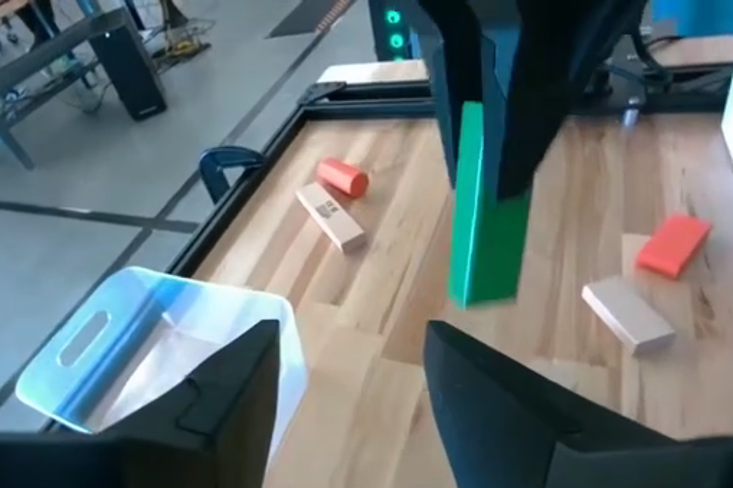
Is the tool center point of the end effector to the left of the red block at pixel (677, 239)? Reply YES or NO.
YES
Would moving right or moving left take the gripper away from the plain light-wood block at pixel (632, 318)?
left
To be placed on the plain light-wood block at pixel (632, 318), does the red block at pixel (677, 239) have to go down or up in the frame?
down
